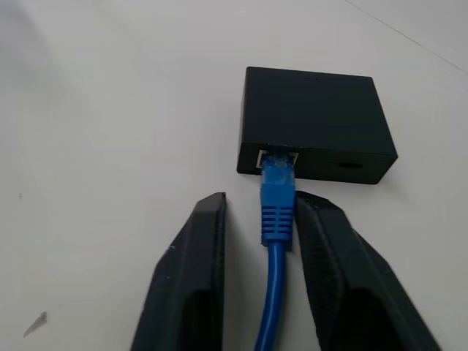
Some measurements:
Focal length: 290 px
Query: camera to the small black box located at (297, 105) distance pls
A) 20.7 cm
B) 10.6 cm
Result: B)
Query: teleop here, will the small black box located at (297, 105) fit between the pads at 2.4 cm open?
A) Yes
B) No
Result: B)
